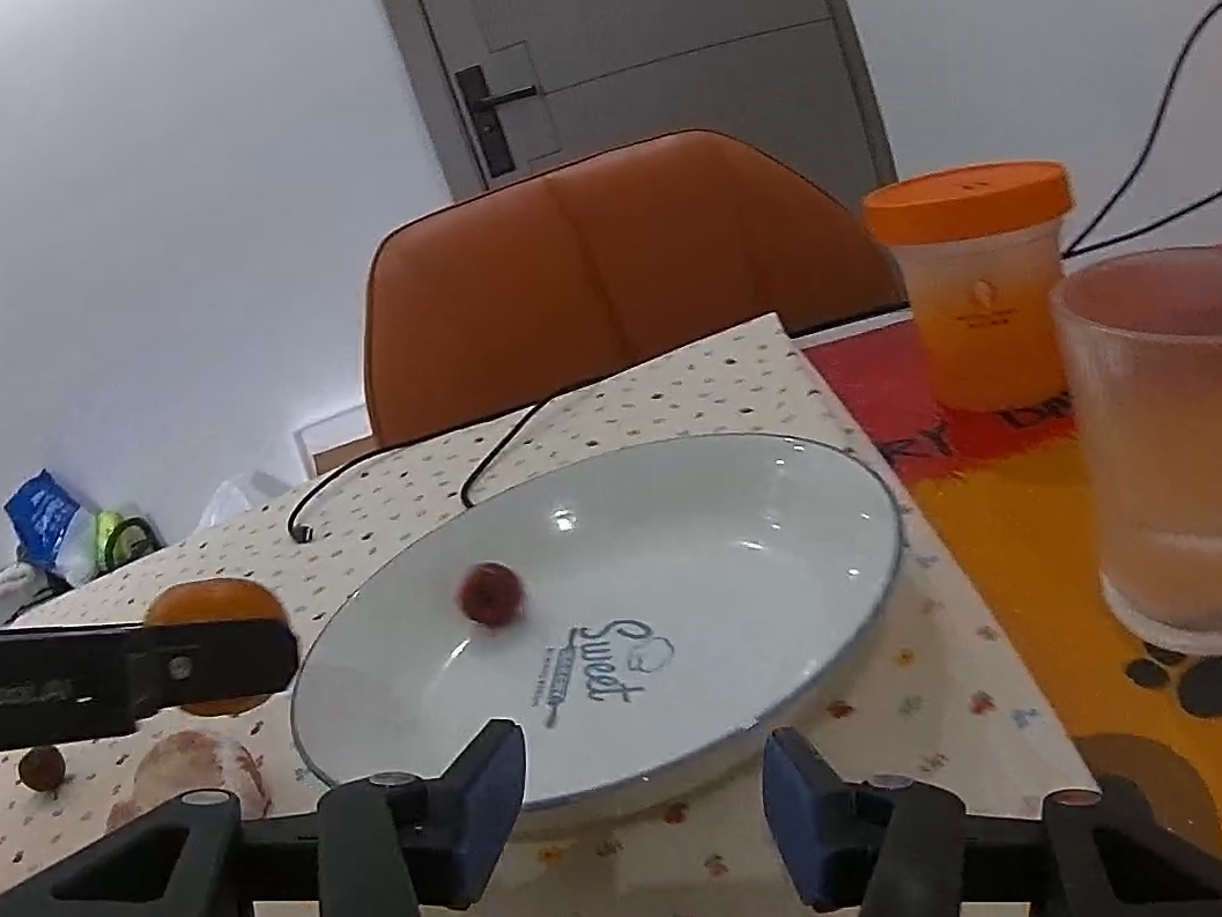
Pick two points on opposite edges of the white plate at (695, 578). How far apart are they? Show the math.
Physical size ≈ 18.9 cm
Edge pixels: (309, 767), (896, 507)
Size in pixels = √((896 − 309)² + (767 − 507)²) = 642 px
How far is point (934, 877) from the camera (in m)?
0.07
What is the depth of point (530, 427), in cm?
56.1
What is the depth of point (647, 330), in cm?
75.4
